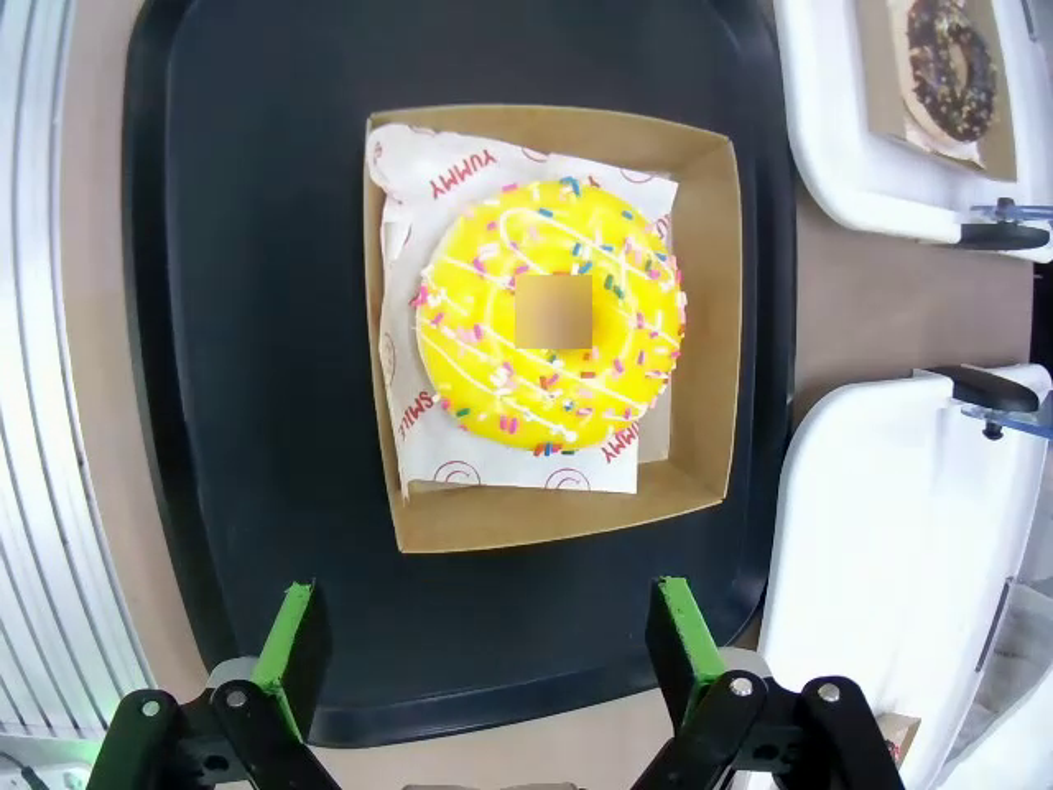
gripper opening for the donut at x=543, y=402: 9.1 centimetres
